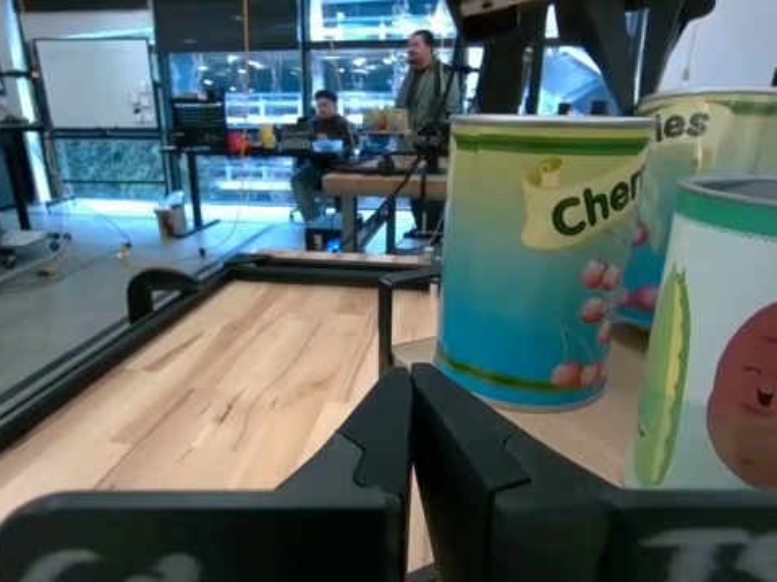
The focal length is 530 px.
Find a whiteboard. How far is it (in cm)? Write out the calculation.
Position in the image: (96, 70)
Edge pixels: (44, 84), (152, 84)
Apparent span = 152 − 44 = 108 px
Physical span ≈ 105.0 cm
Depth = focal length × physical span ÷ apparent span = 530 × 105.0 ÷ 108 = 515.3 cm
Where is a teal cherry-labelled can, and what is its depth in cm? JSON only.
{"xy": [732, 131], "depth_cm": 19.5}
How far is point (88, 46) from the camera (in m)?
4.791
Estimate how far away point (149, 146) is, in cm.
504.6
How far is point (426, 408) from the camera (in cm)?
8.6
